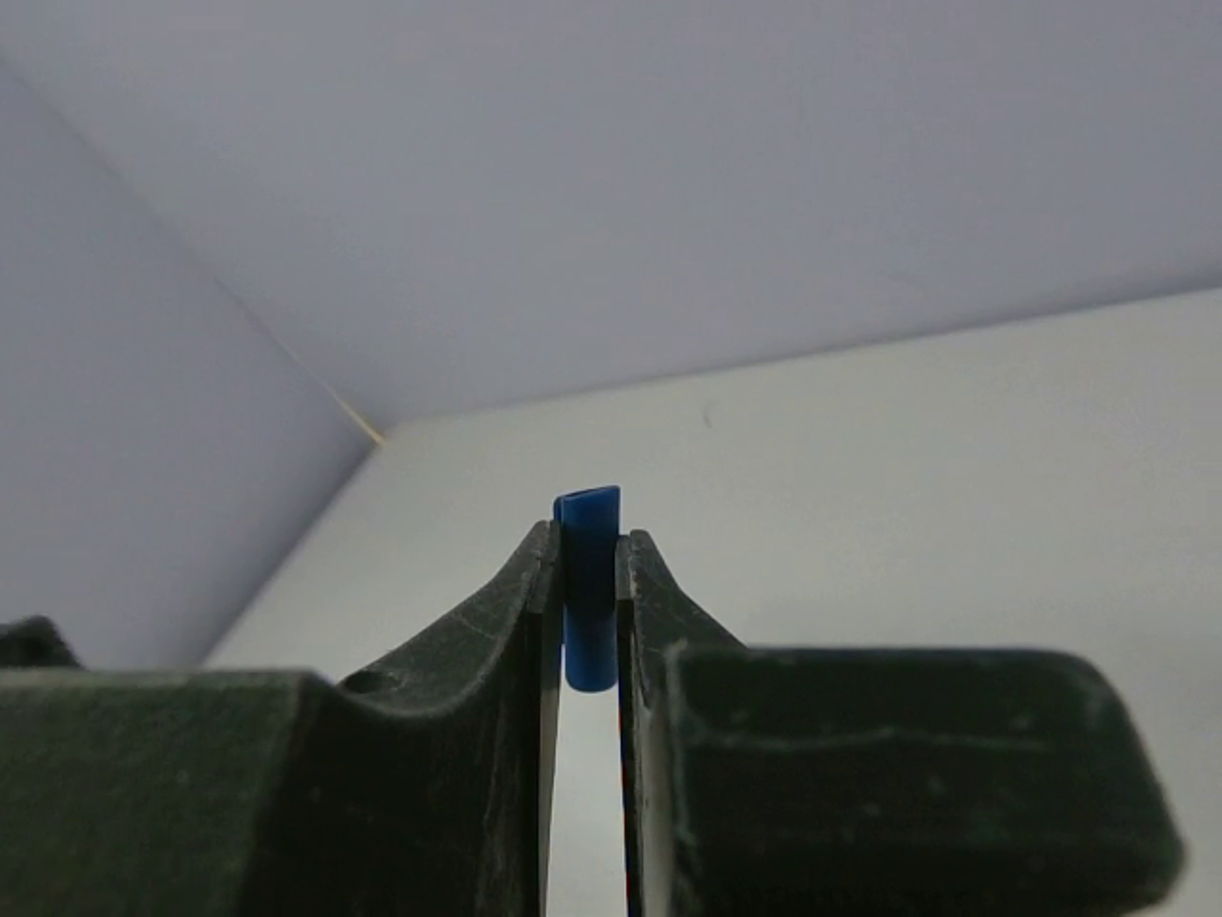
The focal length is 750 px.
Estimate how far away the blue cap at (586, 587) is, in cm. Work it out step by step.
True span ≈ 4.2 cm
Edges: (586, 490), (586, 692)
Span in pixels = 692 - 490 = 202 px
Distance = focal length × true span / span in pixels = 750 × 4.2 / 202 = 15.6 cm
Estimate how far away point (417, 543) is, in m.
0.70
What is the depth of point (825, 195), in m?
0.52
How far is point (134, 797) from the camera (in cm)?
3.1
